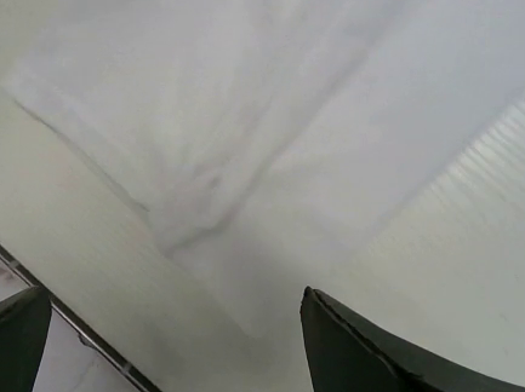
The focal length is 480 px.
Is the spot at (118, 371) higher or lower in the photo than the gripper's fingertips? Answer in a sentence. The spot at (118, 371) is lower in the photo.
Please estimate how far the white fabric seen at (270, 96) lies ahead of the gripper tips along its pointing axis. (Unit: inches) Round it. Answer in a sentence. The approach-axis offset between the TCP and the white fabric seen at (270, 96) is 5 inches.
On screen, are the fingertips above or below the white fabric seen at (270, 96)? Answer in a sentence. The fingertips appear below the white fabric seen at (270, 96) in the shot.
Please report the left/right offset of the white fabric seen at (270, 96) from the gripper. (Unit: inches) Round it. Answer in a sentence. The arm's lateral step to align the jaws with the white fabric seen at (270, 96) is 2 inches to the right.
